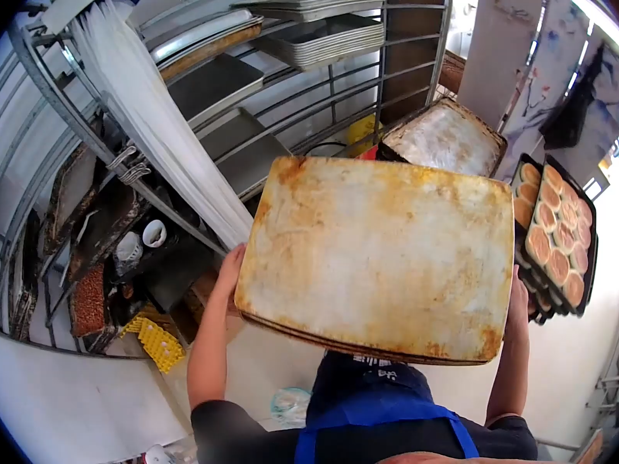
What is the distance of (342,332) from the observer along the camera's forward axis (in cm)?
41.6

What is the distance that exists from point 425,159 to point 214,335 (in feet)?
2.762

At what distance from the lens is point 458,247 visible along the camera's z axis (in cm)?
38.5

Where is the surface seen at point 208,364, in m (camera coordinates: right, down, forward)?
(-0.202, 0.263, 0.390)

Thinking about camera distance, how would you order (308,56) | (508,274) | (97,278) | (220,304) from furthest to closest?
(97,278) > (308,56) > (220,304) > (508,274)

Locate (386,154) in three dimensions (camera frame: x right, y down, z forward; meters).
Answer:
(0.262, -0.267, 0.759)

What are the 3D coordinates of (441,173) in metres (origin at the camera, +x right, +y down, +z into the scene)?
(0.276, -0.121, 0.437)

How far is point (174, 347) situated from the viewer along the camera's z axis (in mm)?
1310

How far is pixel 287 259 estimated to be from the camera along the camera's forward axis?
486 millimetres

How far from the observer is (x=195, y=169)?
24.23 inches

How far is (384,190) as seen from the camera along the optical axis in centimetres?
46.0

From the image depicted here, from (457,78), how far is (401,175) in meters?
1.832

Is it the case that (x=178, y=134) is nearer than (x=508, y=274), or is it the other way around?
(x=508, y=274)

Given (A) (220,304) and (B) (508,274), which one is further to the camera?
(A) (220,304)

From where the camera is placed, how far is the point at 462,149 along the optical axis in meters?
0.802

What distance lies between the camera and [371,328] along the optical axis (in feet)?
1.310

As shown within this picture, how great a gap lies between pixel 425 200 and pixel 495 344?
0.322 meters

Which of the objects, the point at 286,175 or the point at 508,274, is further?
the point at 286,175

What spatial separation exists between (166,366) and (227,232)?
4.342ft

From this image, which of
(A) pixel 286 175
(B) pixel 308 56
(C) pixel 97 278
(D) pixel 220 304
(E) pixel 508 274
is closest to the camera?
(E) pixel 508 274

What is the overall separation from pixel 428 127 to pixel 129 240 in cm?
134.2

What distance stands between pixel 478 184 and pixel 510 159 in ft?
3.885

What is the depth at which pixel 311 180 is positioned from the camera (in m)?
0.516
